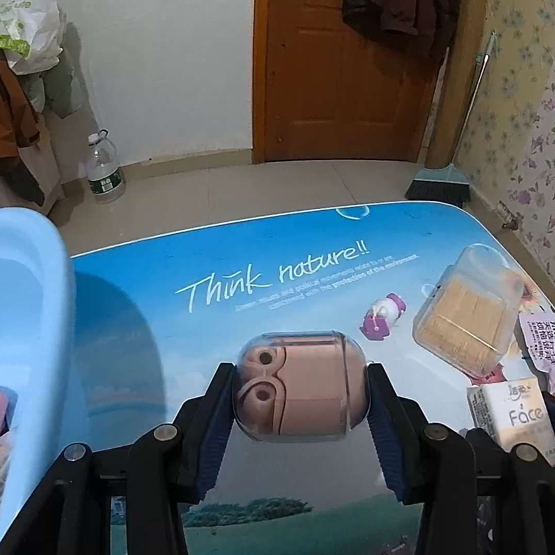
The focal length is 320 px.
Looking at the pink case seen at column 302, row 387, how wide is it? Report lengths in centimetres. ~4.1 centimetres.
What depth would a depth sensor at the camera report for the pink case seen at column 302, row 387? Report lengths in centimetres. ~9.8 centimetres.
